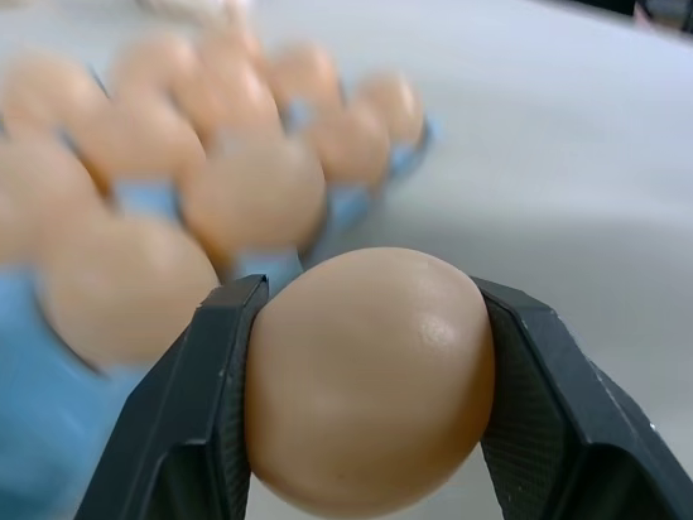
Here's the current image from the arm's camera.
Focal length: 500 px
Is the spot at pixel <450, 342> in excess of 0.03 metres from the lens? yes
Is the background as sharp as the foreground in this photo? No, the foreground is fairly sharp while the background is blurry.
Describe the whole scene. A gripper with two black jaws holds a brown egg close to the camera. Behind it, more brown eggs sit in a blue tray on a pale grey or white surface.
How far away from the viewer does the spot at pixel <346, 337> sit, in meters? 0.076 metres
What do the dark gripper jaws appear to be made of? Black plastic or rubber
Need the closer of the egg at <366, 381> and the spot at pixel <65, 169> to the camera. the egg at <366, 381>
